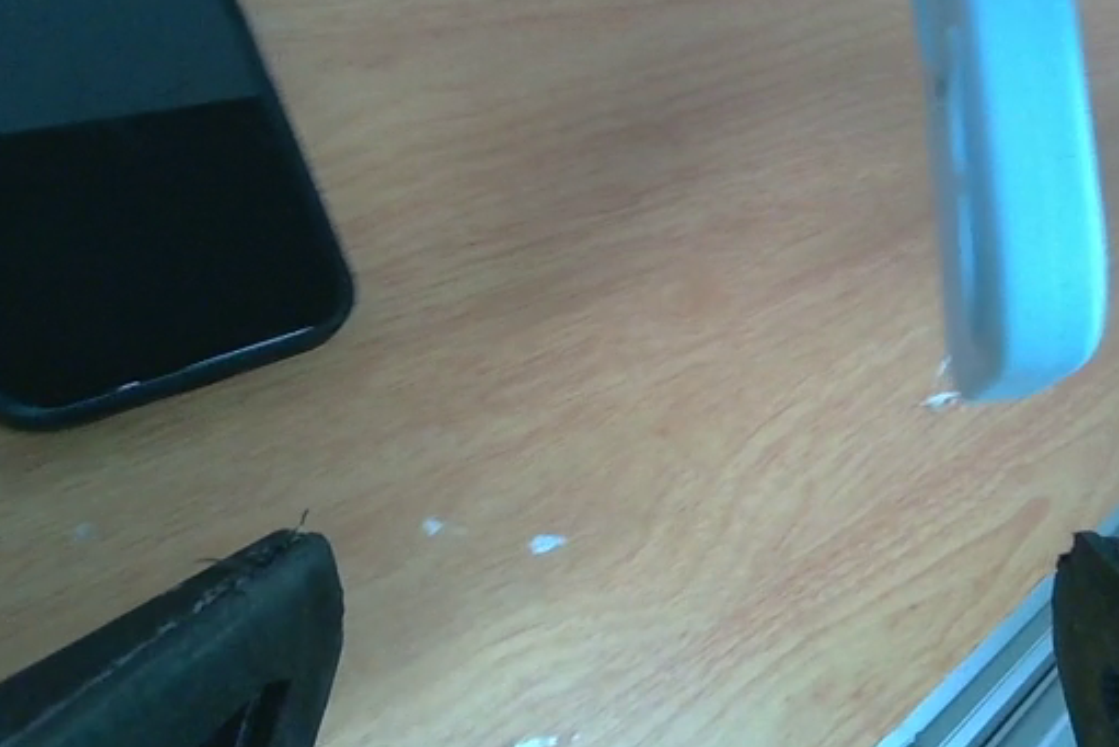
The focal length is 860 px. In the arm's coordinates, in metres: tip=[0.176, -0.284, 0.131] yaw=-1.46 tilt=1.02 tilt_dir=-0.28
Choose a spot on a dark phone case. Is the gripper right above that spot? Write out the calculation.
Dark phone case: pixel (224, 364)
Where the gripper would land: (400, 636)
Offset right in the picture ≈ -0.049 m
Offset up in the picture ≈ 0.052 m
Picture right, in the arm's axes = (cos(yaw), sin(yaw)) = (cos(-1.46), sin(-1.46)) = (0.111, -0.994)
Picture up, in the arm's axes = (-sin(yaw), cos(yaw)) = (0.994, 0.111)
Move = offset right × picture right + offset up × picture up = -0.049 × (0.111, -0.994) + 0.052 × (0.994, 0.111) = (0.046, 0.054) m
Target = tip + move = (0.176, -0.284) + (0.046, 0.054) = (0.222, -0.230) m
Distance to move = √(0.046² + 0.054²) = 0.071 m
Lined up (within 0.02 m)? 0.071 ≥ 0.02, so no
